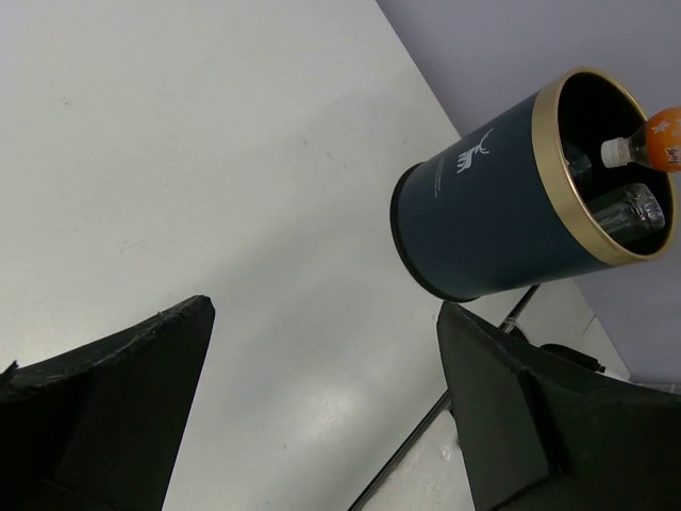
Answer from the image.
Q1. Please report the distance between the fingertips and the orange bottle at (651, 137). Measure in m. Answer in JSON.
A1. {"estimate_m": 0.430}

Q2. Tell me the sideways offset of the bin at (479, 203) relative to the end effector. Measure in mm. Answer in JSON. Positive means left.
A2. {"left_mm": -162}

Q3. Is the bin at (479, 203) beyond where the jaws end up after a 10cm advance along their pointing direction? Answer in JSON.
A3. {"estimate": true}

